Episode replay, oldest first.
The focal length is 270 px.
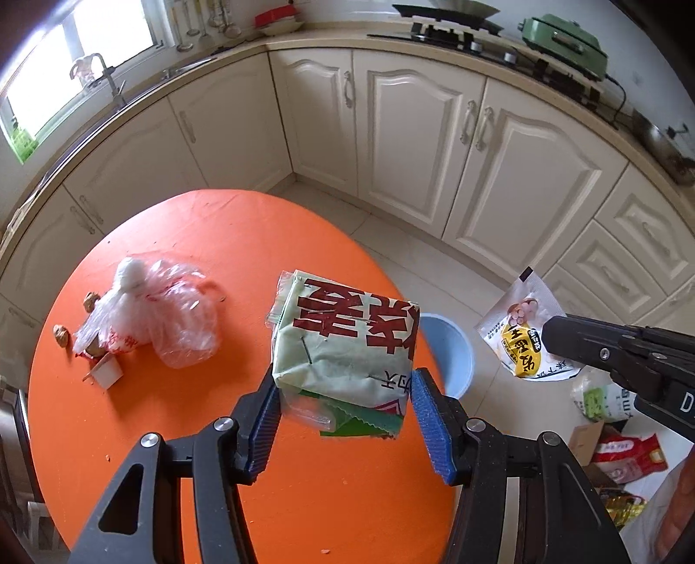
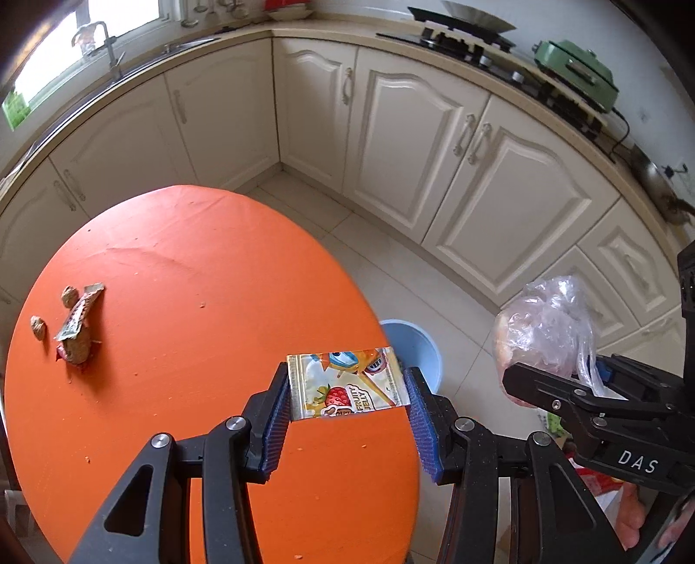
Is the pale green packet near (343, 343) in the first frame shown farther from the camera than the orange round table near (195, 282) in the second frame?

no

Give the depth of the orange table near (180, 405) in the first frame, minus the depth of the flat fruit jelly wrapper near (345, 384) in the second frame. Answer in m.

0.081 m

